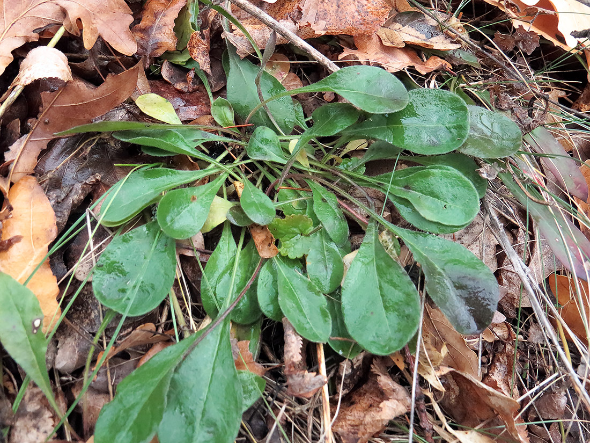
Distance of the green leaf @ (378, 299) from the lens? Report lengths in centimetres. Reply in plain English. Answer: Relative to the camera, the green leaf @ (378, 299) sits at a depth of 20.0 cm.
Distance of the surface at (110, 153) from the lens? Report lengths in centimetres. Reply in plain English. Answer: Relative to the camera, the surface at (110, 153) sits at a depth of 22.3 cm.
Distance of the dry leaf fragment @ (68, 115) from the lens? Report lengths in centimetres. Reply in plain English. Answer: Relative to the camera, the dry leaf fragment @ (68, 115) sits at a depth of 21.1 cm.
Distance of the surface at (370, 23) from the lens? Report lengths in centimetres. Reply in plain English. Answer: Relative to the camera, the surface at (370, 23) sits at a depth of 26.4 cm.
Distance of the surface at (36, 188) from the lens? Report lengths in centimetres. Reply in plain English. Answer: Relative to the camera, the surface at (36, 188) sits at a depth of 20.0 cm.
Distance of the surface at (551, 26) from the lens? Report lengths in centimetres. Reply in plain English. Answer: Relative to the camera, the surface at (551, 26) sits at a depth of 29.3 cm.
